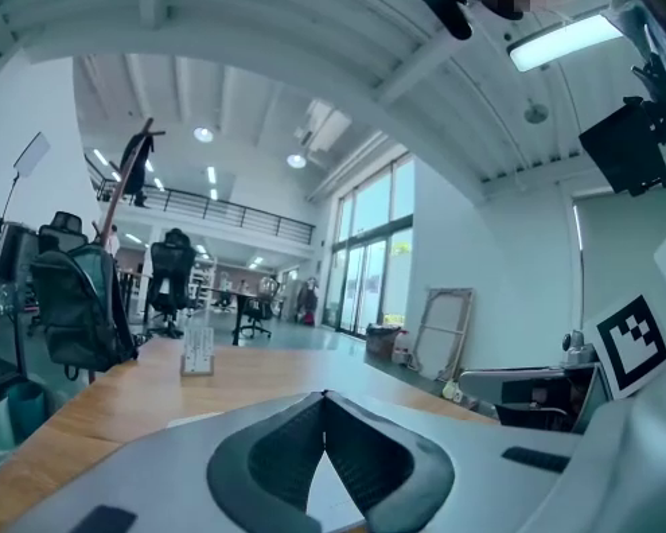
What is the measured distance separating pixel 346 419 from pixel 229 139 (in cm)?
666.8

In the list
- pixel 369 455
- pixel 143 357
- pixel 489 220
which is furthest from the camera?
pixel 489 220

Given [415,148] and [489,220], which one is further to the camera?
[489,220]

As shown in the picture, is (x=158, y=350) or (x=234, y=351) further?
(x=234, y=351)

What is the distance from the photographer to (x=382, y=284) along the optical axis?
4146mm

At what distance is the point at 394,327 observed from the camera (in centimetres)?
327.4

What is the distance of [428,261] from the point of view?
312.3cm

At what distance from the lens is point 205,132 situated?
4397 mm

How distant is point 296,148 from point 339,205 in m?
2.075

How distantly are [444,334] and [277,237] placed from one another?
4979 mm

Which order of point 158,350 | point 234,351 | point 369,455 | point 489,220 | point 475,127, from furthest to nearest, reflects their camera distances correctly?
point 489,220 > point 475,127 > point 234,351 > point 158,350 > point 369,455

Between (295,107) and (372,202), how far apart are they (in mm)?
2869

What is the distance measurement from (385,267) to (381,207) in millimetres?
1499

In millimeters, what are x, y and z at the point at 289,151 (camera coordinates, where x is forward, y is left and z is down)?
(5398, 1167, -3282)

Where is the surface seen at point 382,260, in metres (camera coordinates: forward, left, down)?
(4.396, -1.077, -0.140)

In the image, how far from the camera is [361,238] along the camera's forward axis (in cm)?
503.9

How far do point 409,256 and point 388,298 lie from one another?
91.9 cm

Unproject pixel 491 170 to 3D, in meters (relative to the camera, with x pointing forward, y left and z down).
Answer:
(2.196, -2.029, -1.279)

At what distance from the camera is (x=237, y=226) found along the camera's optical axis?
5.435 metres

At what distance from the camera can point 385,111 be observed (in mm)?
1547

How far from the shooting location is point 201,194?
16.481ft

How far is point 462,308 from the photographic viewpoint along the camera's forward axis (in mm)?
2404

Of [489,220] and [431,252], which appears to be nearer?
[489,220]
